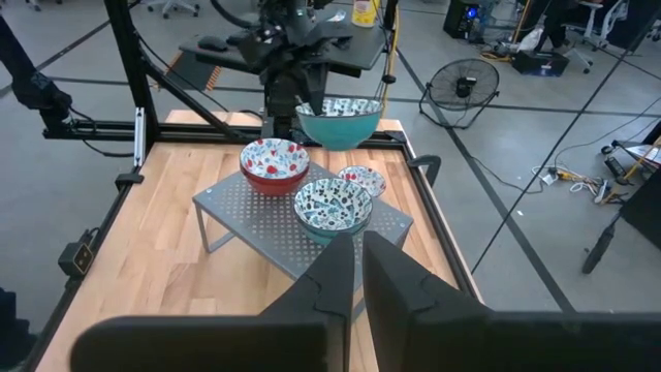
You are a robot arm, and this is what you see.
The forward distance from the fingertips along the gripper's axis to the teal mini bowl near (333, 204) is 14.0in.
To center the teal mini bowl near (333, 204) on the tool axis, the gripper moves 0.1in left and 5.5in down.
